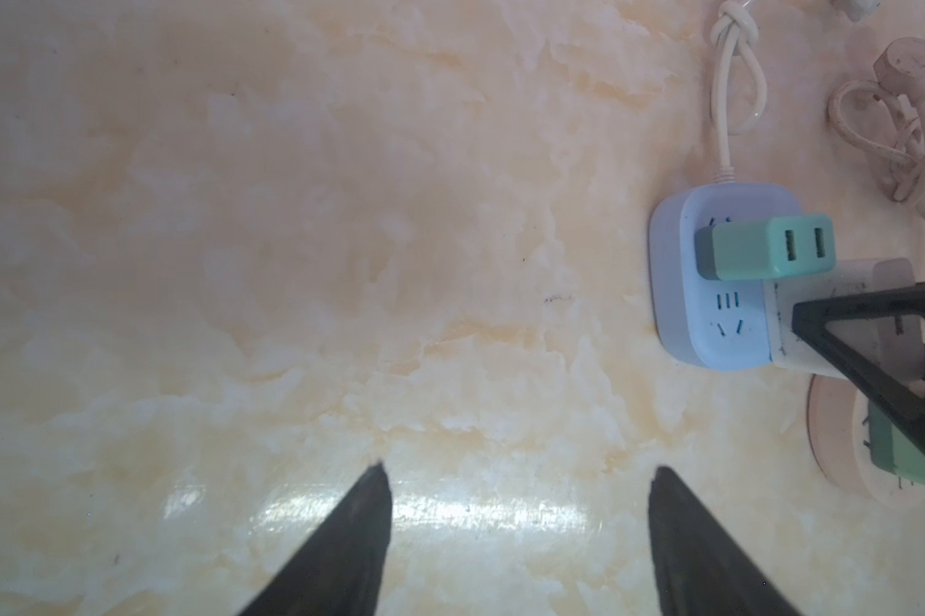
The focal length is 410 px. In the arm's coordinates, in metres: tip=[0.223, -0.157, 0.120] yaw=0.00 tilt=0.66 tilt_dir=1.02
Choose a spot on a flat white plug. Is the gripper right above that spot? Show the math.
Flat white plug: pixel (881, 272)
Spot straight below the gripper: (431, 385)
Gap right in the image ≈ 0.194 m
Gap up in the image ≈ 0.049 m
Image right, in the arm's axes = (cos(yaw), sin(yaw)) = (cos(0.00), sin(0.00)) = (1.000, 0.000)
Image up, in the arm's axes = (-sin(yaw), cos(yaw)) = (0.000, 1.000)
Move = gap right * image right + gap up * image up = 0.194 * (1.000, 0.000) + 0.049 * (0.000, 1.000) = (0.194, 0.049) m
Goal = tip + move = (0.223, -0.157) + (0.194, 0.049) = (0.417, -0.108) m
Length of the move = sqrt(0.194^2 + 0.049^2) = 0.200 m
Lined up (within 0.02 m)? 0.200 >= 0.02, so no
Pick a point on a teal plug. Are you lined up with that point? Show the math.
Teal plug: pixel (767, 247)
Spot straight below the gripper: (431, 385)
Gap right in the image ≈ 0.138 m
Gap up in the image ≈ 0.060 m
Image right, in the arm's axes = (cos(yaw), sin(yaw)) = (cos(0.00), sin(0.00)) = (1.000, 0.000)
Image up, in the arm's axes = (-sin(yaw), cos(yaw)) = (0.000, 1.000)
Move = gap right * image right + gap up * image up = 0.138 * (1.000, 0.000) + 0.060 * (0.000, 1.000) = (0.138, 0.060) m
Goal = tip + move = (0.223, -0.157) + (0.138, 0.060) = (0.361, -0.097) m
Length of the move = sqrt(0.138^2 + 0.060^2) = 0.150 m
Lined up (within 0.02 m)? 0.150 >= 0.02, so no
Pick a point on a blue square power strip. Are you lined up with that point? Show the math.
Blue square power strip: pixel (678, 281)
Spot straight below the gripper: (431, 385)
Gap right in the image ≈ 0.127 m
Gap up in the image ≈ 0.046 m
Image right, in the arm's axes = (cos(yaw), sin(yaw)) = (cos(0.00), sin(0.00)) = (1.000, 0.000)
Image up, in the arm's axes = (-sin(yaw), cos(yaw)) = (0.000, 1.000)
Move = gap right * image right + gap up * image up = 0.127 * (1.000, 0.000) + 0.046 * (0.000, 1.000) = (0.127, 0.046) m
Goal = tip + move = (0.223, -0.157) + (0.127, 0.046) = (0.350, -0.111) m
Length of the move = sqrt(0.127^2 + 0.046^2) = 0.135 m
Lined up (within 0.02 m)? 0.135 >= 0.02, so no
